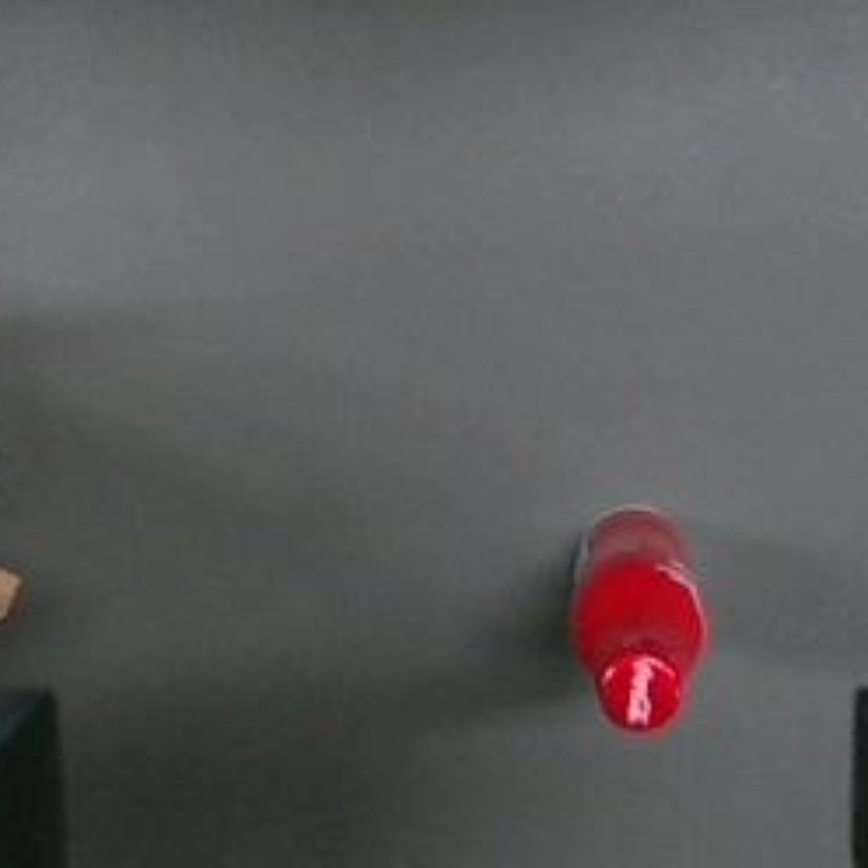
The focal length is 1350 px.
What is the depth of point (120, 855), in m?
0.643
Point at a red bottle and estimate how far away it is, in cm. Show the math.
Position in the image: (638, 621)
Edge pixels: (572, 619), (701, 619)
Apparent size = 701 - 572 = 129 px
Real size ≈ 4.8 cm
Depth = focal length · real size / apparent size = 1350 · 4.8 / 129 = 50.2 cm
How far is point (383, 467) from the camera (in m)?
0.635
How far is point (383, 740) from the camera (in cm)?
63.6
